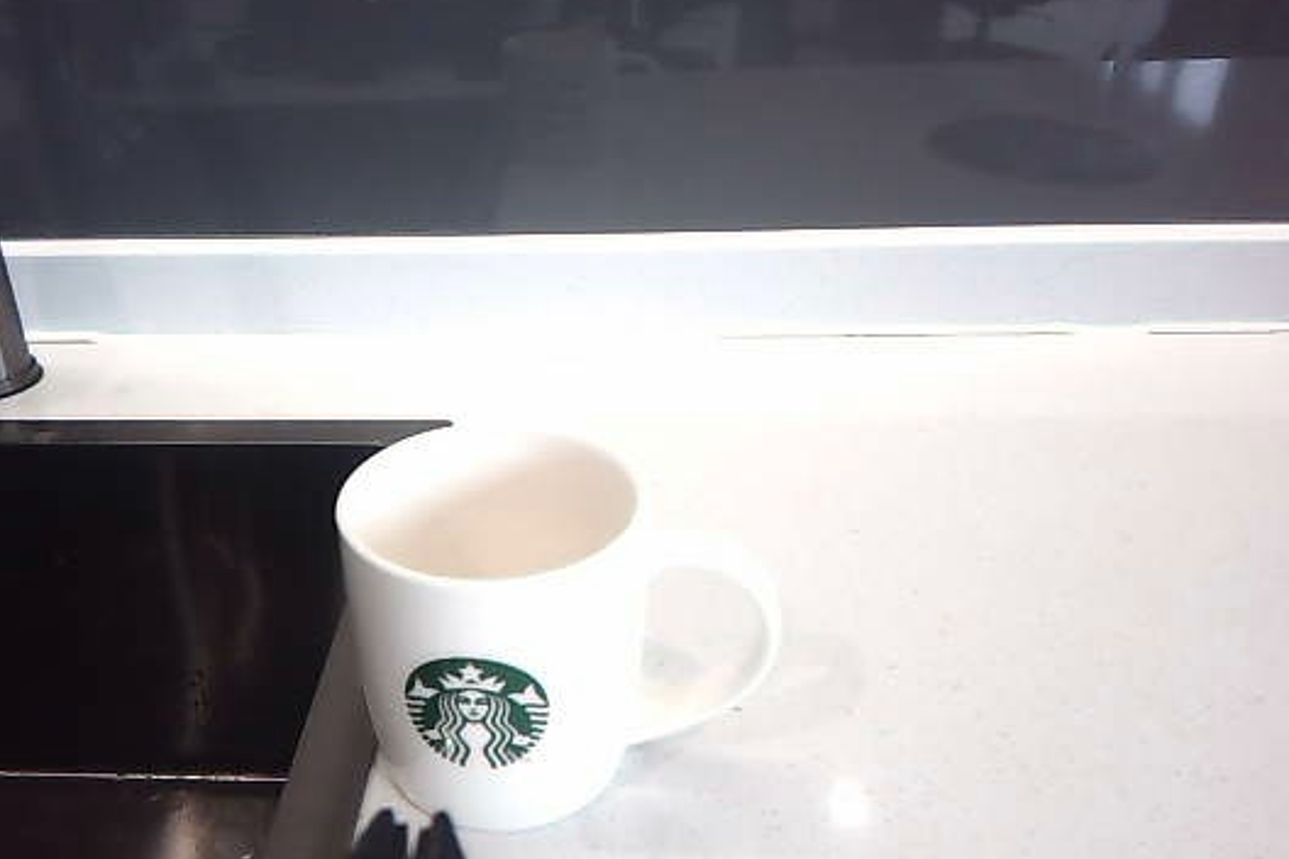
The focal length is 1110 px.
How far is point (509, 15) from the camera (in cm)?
57.2
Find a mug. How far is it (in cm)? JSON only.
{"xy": [504, 552], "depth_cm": 35.0}
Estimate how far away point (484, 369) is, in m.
0.587
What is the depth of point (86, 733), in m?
0.591
